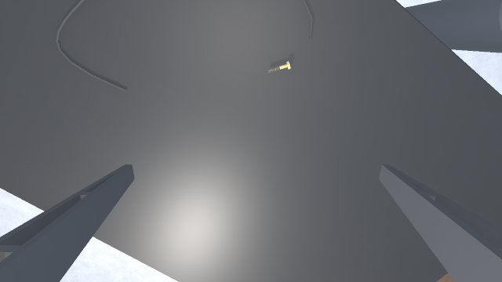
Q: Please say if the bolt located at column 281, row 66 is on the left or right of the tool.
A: right
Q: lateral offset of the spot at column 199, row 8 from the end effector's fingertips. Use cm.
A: 6.7 cm left
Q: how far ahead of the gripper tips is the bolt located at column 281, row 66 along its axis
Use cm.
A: 24.5 cm
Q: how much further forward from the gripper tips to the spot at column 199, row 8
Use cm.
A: 25.2 cm
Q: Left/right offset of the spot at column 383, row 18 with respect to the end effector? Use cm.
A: 15.1 cm right
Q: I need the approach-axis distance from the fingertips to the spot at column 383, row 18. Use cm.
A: 24.9 cm
